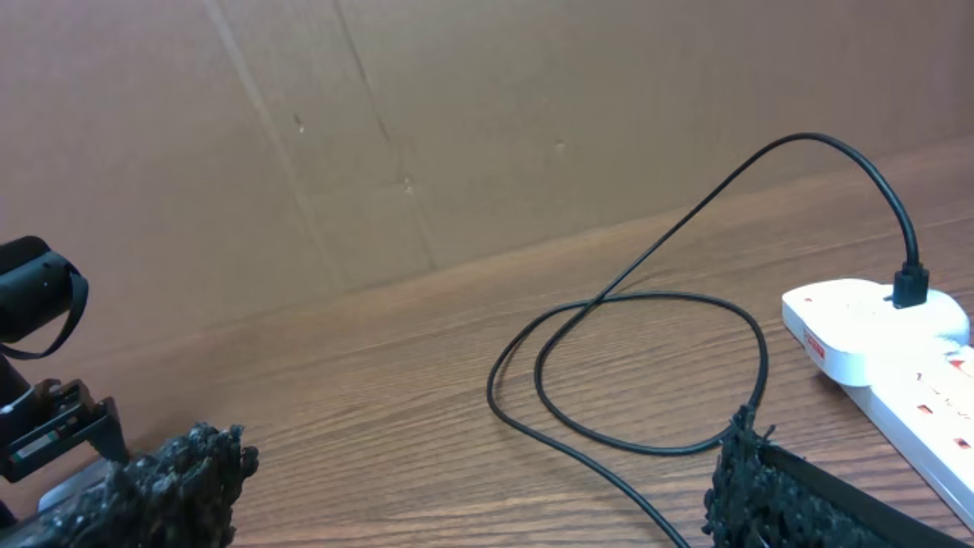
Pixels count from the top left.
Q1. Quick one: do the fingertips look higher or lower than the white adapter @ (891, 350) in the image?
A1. lower

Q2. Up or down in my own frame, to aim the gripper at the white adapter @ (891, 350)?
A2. down

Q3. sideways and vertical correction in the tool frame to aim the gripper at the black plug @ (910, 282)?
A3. right by 22.6 centimeters, then down by 4.1 centimeters

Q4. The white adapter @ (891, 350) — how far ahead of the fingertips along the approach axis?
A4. approximately 14.9 centimeters

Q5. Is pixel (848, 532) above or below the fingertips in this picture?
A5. below

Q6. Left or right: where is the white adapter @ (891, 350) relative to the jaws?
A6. right

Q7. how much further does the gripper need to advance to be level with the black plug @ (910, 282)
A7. approximately 16.3 centimeters

